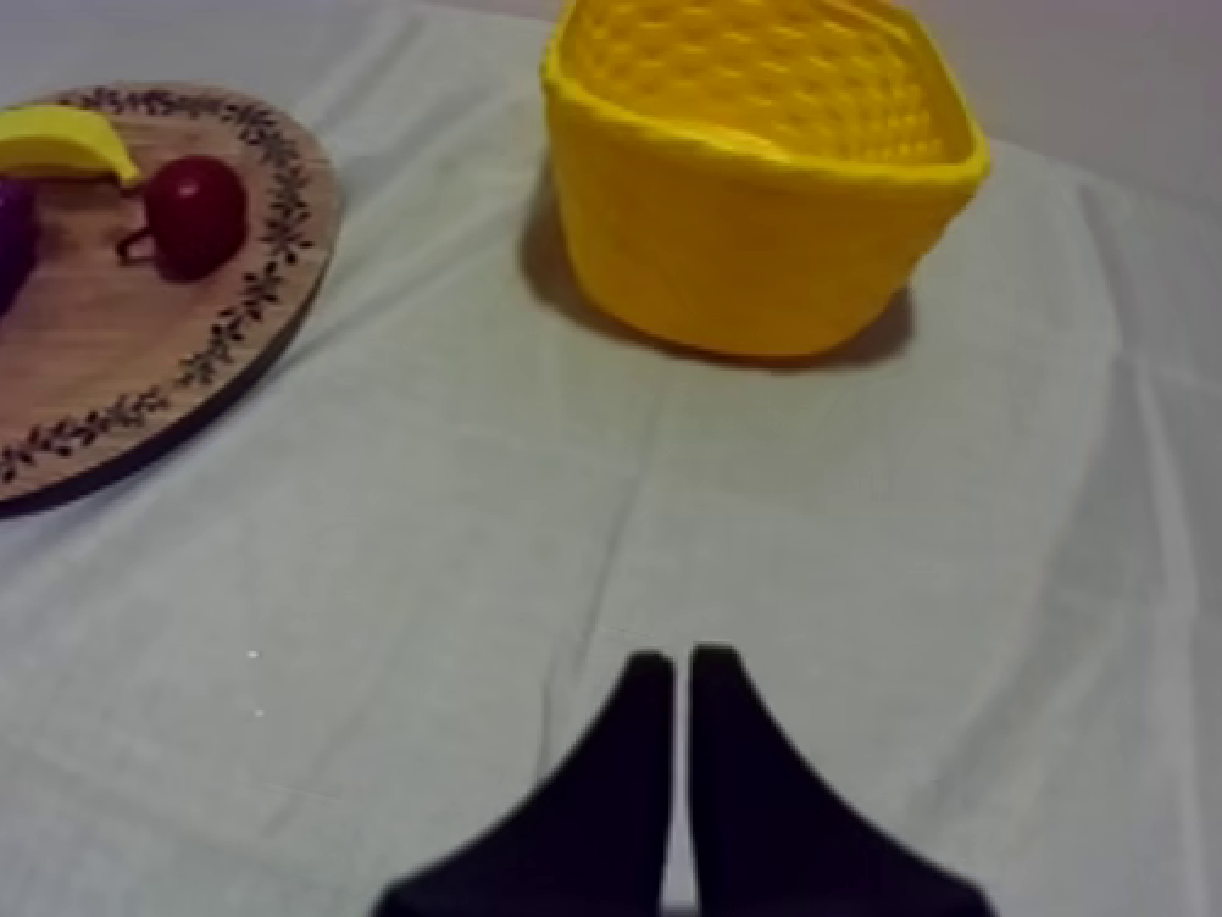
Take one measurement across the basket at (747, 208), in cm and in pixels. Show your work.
True size ≈ 16.1 cm
Opposite edges: (554, 178), (984, 178)
Apparent size = 984 - 554 = 430 px
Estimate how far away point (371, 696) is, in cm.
26.0
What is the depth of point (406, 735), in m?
0.255
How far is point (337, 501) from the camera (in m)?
0.302
